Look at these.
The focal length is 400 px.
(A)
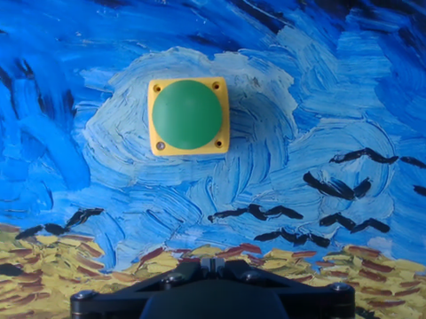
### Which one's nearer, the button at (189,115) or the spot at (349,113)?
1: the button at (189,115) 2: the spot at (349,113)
1: the button at (189,115)

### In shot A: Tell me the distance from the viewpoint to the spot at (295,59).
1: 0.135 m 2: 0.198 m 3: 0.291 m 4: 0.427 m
4: 0.427 m

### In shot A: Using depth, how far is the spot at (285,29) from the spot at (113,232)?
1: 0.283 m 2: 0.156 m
1: 0.283 m

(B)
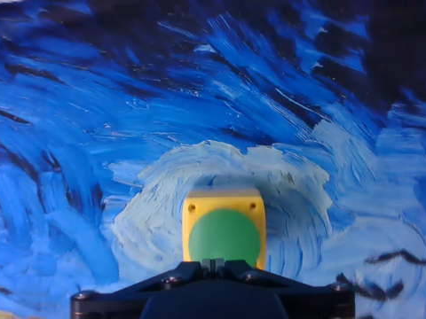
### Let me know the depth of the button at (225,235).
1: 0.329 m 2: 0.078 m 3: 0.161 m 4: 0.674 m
1: 0.329 m

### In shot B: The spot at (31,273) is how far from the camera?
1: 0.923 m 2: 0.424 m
2: 0.424 m

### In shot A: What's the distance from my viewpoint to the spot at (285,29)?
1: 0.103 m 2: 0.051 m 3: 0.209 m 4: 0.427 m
4: 0.427 m

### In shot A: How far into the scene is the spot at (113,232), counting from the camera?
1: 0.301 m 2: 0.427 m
2: 0.427 m

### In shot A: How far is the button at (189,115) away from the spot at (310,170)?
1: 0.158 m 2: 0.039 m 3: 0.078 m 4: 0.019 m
1: 0.158 m

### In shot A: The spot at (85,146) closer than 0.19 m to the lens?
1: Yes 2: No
2: No

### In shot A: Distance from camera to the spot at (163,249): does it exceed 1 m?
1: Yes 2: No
2: No

